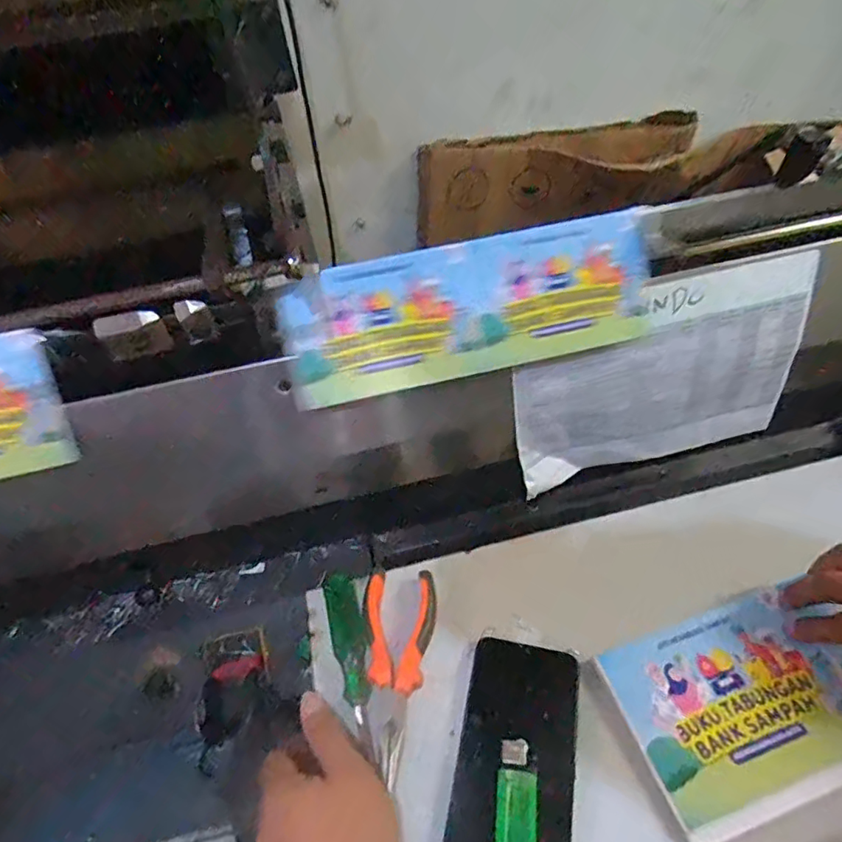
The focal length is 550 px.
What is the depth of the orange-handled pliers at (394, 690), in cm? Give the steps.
Edge pixels: (383, 573), (383, 780)
Real size across the line of sight ≈ 15.2 cm
Size in pixels = 780 - 573 = 207 px
Distance = focal length × real size / size in pixels = 550 × 15.2 / 207 = 40.4 cm
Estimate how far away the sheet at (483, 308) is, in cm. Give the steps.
Edge pixels: (284, 348), (647, 270)
Real size across the line of sight ≈ 31.2 cm
Size in pixels = √((647 - 284)² + (348 - 270)²) = 371 px
Distance = focal length × real size / size in pixels = 550 × 31.2 / 371 = 46.3 cm
